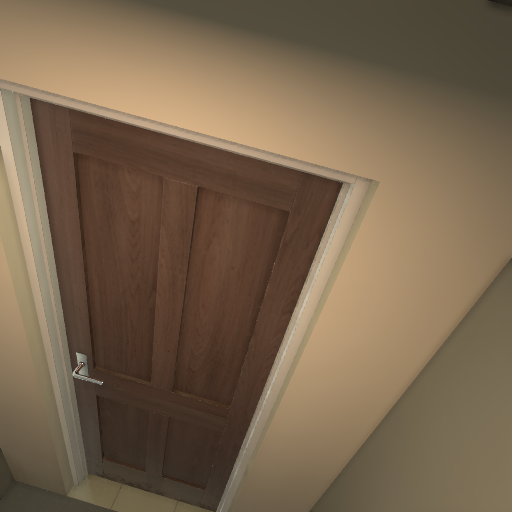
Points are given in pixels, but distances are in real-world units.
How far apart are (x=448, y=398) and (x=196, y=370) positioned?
813mm

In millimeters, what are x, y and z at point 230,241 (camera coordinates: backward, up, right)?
(-843, 40, -71)

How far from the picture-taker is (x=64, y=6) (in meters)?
0.514

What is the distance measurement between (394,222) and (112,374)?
3.886 ft

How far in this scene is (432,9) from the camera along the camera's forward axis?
1.448ft

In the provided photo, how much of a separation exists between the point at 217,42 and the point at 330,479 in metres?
1.376

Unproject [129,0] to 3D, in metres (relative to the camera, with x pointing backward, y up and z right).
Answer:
(-0.495, 0.415, -0.206)

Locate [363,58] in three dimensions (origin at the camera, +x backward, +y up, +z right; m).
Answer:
(-0.483, 0.313, 0.170)

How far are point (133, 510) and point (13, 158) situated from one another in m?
1.870

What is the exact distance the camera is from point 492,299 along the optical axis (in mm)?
622

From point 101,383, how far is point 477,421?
117.9 cm

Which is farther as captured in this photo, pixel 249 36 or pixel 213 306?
pixel 213 306

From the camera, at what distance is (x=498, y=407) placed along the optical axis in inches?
21.26

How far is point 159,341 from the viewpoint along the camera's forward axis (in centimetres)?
107.8

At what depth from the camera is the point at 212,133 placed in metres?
0.578

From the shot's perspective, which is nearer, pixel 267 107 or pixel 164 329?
pixel 267 107

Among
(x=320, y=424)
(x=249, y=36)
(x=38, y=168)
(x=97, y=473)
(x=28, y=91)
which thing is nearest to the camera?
(x=249, y=36)

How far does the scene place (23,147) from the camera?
2.471 ft

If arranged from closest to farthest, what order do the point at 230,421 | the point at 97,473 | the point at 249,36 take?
the point at 249,36, the point at 230,421, the point at 97,473

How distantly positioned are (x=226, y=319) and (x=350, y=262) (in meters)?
0.484

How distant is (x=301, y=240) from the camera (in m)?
0.790

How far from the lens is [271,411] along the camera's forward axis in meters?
1.069

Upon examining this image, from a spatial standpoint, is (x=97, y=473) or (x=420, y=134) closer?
(x=420, y=134)
